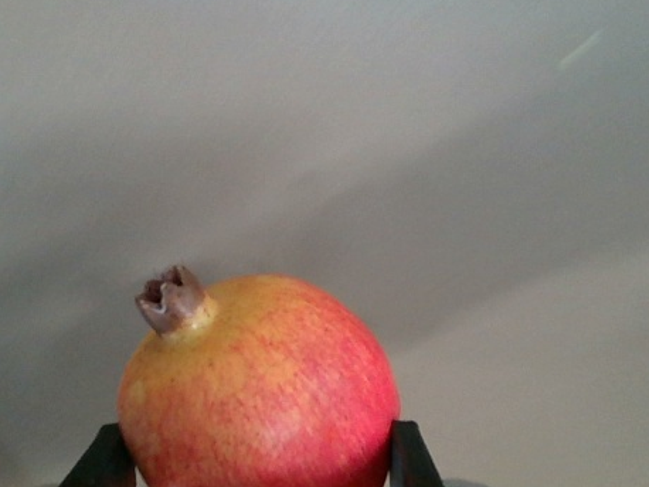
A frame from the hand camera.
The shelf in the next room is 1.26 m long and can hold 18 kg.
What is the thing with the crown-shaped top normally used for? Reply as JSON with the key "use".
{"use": "eating or making juice"}
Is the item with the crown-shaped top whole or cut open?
Whole, not cut
am i right that the apple near [258, 415] is further from camera than the point at [506, 228]
Return a boolean.
false
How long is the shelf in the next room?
1.26 m
How far does the point at [607, 448] lie from the point of view of this shot? Roughly is fine. Tell me briefly.
About 271 mm.
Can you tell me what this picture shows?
A red and yellow pomegranate sits between two dark gripper fingers, with a plain grey surface behind it.
